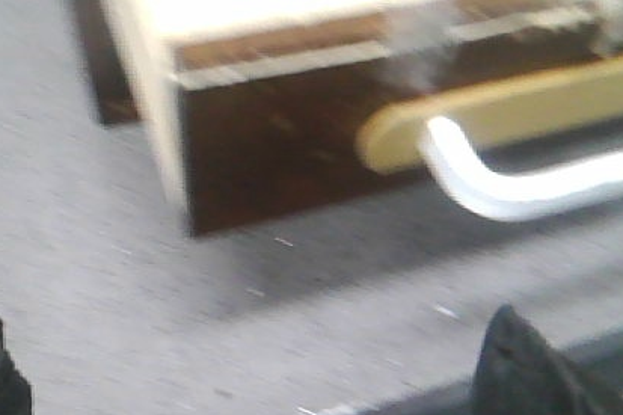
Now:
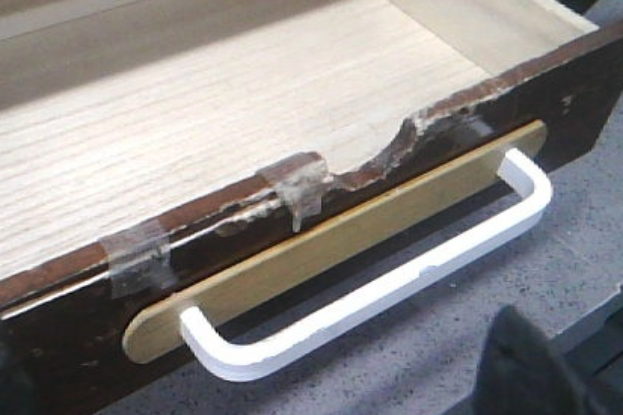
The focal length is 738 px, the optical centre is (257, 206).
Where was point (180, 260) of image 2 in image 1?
[464, 58]
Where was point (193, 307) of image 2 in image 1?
[453, 120]
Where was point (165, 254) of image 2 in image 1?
[455, 46]
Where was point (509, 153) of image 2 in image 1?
out of view
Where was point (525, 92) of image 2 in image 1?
out of view
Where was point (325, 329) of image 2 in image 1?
[601, 180]
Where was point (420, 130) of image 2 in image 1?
out of view
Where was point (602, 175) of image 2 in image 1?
out of view
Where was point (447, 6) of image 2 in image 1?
out of view
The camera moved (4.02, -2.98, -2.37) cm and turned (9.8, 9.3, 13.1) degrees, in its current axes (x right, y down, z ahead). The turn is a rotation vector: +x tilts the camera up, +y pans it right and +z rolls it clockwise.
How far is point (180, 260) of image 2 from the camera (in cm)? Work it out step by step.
Same point in image 1: (464, 58)
Lens distortion: small
With the camera's turn undone = (464, 58) rotated by (-9.8, -9.3, -13.1) degrees = (314, 160)
Disparity in x = 314 - 180 = 134 px
Pixels from centre = 314 - 257 = 57 px
Depth = (focal length * move right - pixels from centre * move ahead) / disparity = (738 * 4.02 - 57 * (-2.37)) / 134 = (2966.76 - (-135.09)) / 134 = 3101.85 / 134 = 23.1 cm
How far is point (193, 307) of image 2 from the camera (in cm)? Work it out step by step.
Same point in image 1: (453, 120)
Lens distortion: small
With the camera's turn undone = (453, 120) rotated by (-9.8, -9.3, -13.1) degrees = (319, 219)
Disparity in x = 319 - 193 = 126 px
Pixels from centre = 319 - 257 = 62 px
Depth = (focal length * move right - pixels from centre * move ahead) / disparity = (738 * 4.02 - 62 * (-2.37)) / 126 = (2966.76 - (-146.94)) / 126 = 3113.7 / 126 = 24.7 cm
